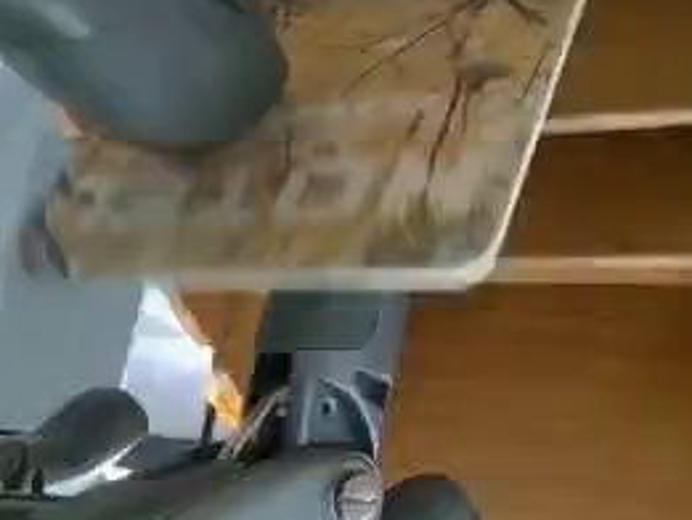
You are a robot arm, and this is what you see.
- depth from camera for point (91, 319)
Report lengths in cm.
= 135.6
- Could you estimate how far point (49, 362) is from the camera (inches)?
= 50.8
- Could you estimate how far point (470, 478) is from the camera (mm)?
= 233
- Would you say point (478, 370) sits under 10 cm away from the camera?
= No
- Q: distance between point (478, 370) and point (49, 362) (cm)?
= 111.8
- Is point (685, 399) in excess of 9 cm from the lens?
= Yes
